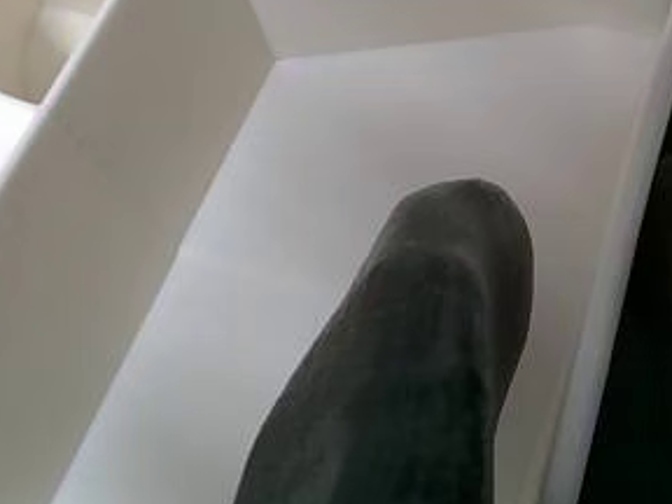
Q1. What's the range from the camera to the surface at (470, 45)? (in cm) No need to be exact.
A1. 14 centimeters

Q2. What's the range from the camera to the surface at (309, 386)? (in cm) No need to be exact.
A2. 7 centimeters

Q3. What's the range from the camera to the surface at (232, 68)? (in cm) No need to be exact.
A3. 14 centimeters

